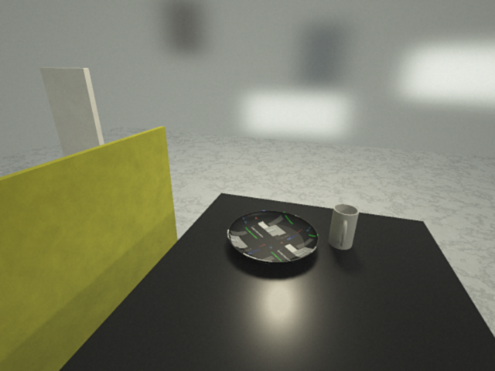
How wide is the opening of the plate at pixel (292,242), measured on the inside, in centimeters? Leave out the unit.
26

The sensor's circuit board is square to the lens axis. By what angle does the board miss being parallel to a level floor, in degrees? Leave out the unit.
66

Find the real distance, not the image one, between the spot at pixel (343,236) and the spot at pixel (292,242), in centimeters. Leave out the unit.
15

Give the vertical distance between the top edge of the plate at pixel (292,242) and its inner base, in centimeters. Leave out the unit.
3

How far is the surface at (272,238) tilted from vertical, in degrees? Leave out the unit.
90

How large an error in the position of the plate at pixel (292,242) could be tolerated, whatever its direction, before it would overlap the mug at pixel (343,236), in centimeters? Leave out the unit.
4

